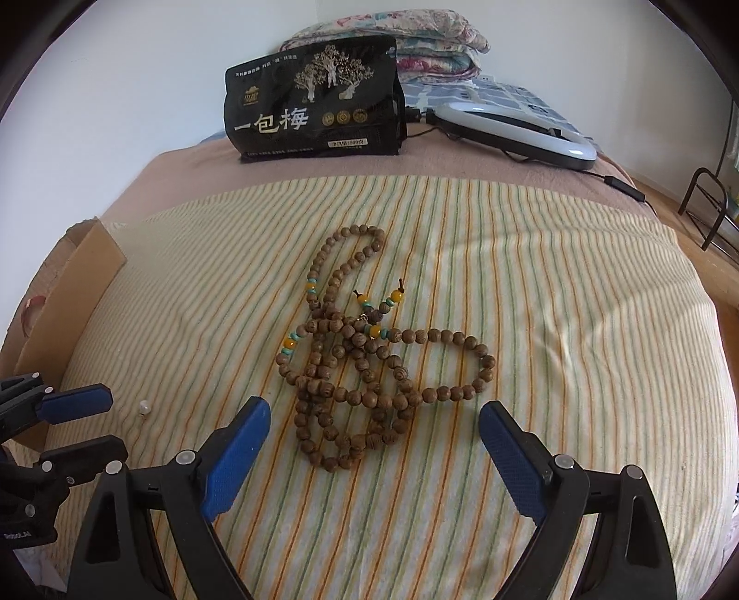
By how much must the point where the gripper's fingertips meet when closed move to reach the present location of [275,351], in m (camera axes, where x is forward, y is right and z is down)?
(0.016, -0.052, -0.021)

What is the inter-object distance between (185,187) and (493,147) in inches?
16.60

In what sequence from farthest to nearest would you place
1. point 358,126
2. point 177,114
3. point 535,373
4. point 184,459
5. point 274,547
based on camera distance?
point 177,114 > point 358,126 > point 535,373 > point 274,547 > point 184,459

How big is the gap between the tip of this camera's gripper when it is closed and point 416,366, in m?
0.025

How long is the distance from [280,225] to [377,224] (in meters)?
0.079

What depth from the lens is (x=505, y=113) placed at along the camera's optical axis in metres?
0.366

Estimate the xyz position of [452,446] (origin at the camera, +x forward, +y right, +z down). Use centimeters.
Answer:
(11.0, 3.5, 5.4)

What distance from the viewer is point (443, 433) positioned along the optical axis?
114 mm

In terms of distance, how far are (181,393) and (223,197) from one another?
22.4cm

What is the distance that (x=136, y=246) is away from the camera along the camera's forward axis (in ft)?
0.804

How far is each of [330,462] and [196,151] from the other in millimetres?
635

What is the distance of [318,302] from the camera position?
6.10 inches

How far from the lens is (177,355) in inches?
5.90

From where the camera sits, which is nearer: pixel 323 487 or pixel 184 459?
pixel 184 459

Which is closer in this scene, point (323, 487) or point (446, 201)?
point (323, 487)

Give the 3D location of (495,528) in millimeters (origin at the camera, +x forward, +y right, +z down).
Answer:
(86, 51, 86)

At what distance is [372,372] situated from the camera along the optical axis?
129mm

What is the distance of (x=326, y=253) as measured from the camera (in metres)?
0.181

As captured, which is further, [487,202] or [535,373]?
[487,202]

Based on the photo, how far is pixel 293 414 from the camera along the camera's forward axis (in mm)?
125

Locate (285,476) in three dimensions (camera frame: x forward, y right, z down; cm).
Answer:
(10.9, -3.8, 6.9)

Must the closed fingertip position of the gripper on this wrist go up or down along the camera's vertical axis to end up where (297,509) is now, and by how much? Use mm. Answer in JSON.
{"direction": "down", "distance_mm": 45}

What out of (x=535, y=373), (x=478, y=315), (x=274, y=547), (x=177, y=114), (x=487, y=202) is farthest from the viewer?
(x=177, y=114)

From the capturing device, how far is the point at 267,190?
252 millimetres

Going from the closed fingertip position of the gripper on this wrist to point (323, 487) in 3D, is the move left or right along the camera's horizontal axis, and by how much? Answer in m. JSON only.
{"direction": "left", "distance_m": 0.021}

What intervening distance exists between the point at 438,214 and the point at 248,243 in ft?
0.488
